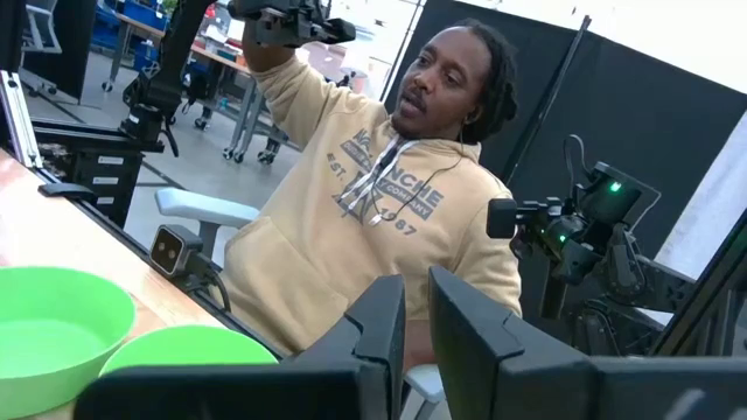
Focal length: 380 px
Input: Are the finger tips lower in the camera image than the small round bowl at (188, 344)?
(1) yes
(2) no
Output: 2
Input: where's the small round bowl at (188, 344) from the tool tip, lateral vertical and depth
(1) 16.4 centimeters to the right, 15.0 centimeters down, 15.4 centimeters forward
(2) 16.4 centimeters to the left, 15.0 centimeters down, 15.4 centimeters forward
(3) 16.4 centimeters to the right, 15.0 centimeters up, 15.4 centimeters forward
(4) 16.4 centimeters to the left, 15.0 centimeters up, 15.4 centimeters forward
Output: 2
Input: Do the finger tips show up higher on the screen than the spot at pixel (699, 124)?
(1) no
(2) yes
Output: 1
